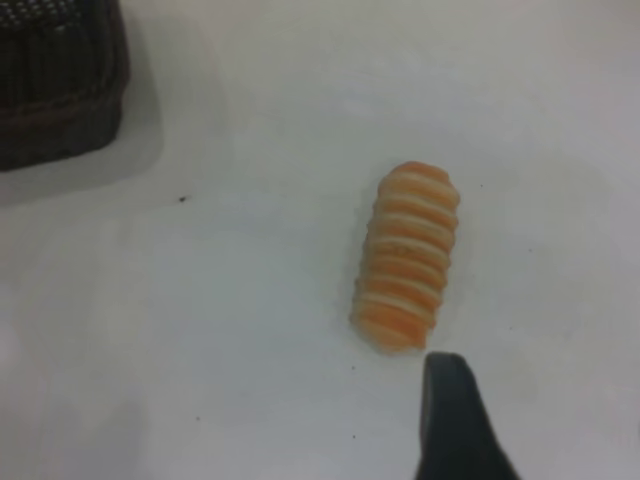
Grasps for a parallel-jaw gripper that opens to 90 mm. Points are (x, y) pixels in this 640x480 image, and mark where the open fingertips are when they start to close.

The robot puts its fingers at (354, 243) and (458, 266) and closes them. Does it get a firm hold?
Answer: Yes

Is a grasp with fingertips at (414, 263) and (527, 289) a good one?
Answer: No

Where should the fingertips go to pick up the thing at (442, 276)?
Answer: [[349, 244], [462, 270]]

